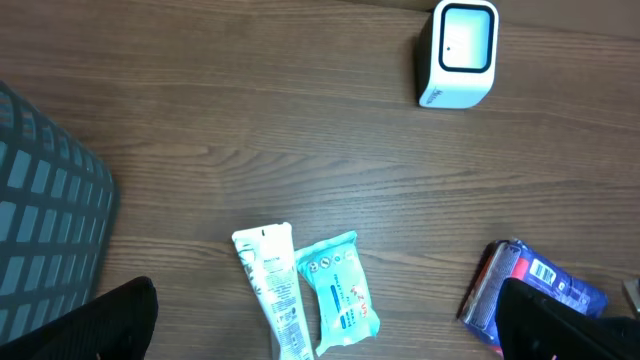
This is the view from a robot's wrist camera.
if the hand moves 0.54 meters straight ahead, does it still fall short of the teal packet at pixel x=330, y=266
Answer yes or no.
No.
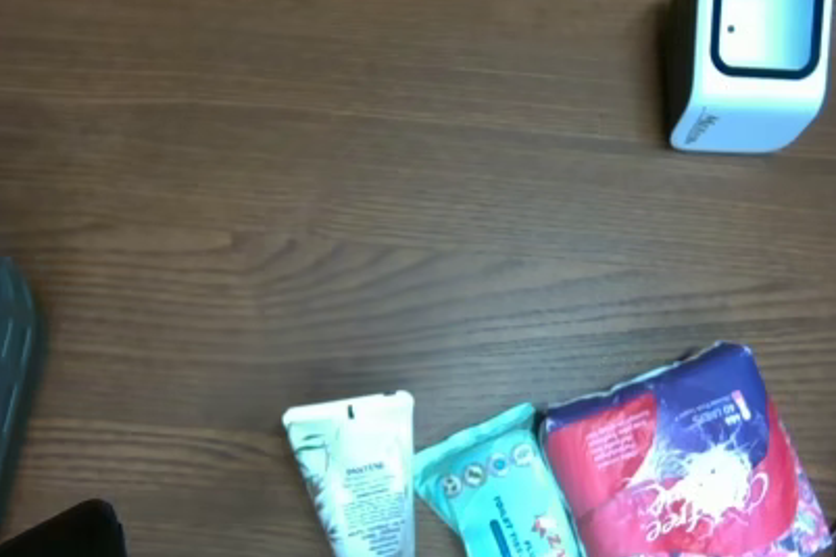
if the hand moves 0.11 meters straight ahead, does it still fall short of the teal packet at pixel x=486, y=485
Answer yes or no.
Yes.
